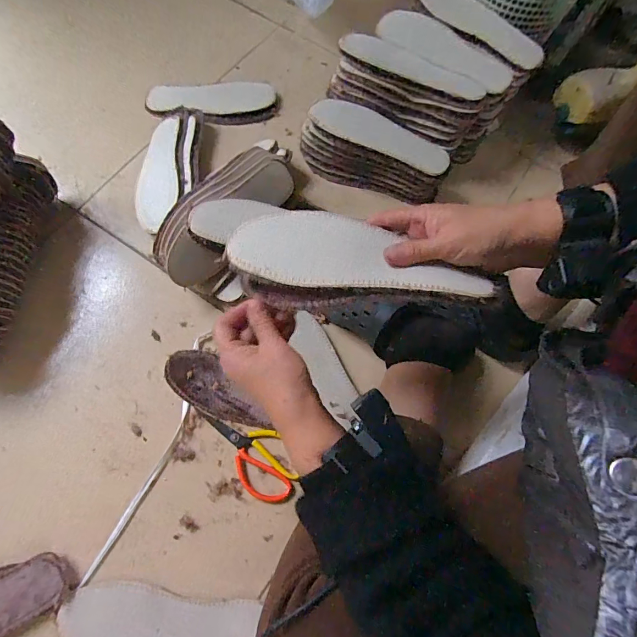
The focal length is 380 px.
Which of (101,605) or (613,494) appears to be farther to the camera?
(101,605)

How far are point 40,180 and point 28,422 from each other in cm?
37.3

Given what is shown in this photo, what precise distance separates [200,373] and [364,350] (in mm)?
251

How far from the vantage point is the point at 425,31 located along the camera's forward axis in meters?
0.693

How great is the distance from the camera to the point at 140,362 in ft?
1.869

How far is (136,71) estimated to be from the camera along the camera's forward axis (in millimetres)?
803

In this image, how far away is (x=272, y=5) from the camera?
0.885m

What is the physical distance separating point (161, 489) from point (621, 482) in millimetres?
521

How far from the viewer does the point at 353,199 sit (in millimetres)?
723

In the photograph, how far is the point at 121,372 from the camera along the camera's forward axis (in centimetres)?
56.1

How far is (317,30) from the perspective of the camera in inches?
34.44

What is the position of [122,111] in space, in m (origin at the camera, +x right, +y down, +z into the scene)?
(-0.395, -0.413, 0.764)

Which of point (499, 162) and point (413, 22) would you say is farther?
point (499, 162)

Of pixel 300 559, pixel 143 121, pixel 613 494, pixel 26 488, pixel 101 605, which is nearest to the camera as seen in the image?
pixel 613 494

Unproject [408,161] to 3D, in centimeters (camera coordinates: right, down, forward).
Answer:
(14.6, -25.8, 66.9)

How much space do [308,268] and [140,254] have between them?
0.395 meters

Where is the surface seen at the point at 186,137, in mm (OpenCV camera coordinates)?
(-234, -315, 674)

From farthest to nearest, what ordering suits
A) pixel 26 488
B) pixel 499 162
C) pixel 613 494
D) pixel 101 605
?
pixel 499 162 → pixel 26 488 → pixel 101 605 → pixel 613 494

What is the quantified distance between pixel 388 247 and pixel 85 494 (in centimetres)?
50.3

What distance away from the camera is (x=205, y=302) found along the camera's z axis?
0.602 meters

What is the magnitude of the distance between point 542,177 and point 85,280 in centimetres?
87.3

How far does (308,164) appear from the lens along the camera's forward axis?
0.728 m

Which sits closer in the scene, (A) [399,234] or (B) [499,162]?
(A) [399,234]
